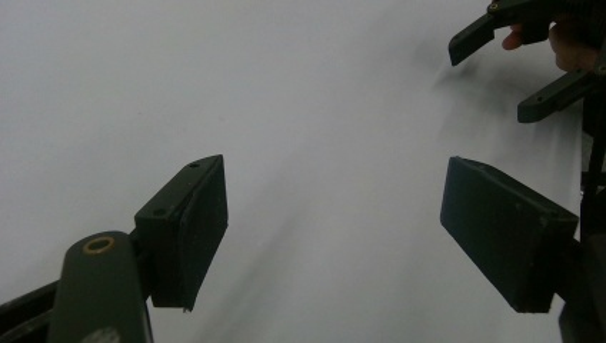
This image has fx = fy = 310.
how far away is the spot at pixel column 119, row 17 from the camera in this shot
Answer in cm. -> Estimated at 23.3 cm.
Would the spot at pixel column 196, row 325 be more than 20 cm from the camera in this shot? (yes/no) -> no
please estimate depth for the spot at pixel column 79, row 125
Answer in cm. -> Looks like 18.0 cm.
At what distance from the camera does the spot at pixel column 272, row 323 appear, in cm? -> The depth is 14.8 cm.
